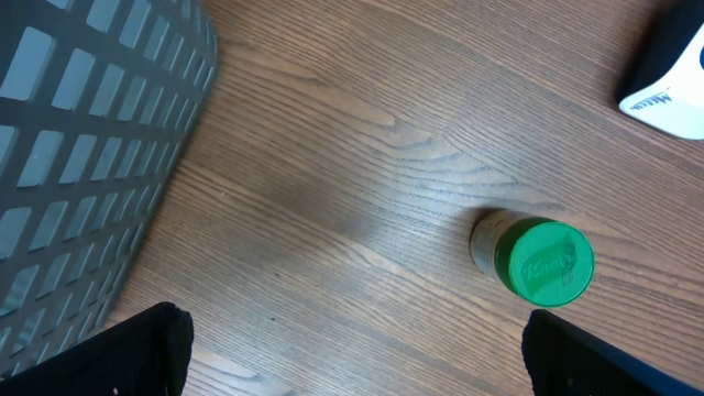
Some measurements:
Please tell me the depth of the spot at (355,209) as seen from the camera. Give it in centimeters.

34.3 cm

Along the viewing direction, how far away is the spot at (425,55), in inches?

13.2 in

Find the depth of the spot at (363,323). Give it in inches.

13.8 in

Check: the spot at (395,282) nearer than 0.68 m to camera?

yes

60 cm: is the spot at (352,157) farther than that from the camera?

no

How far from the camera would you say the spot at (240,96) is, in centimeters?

33.4 cm

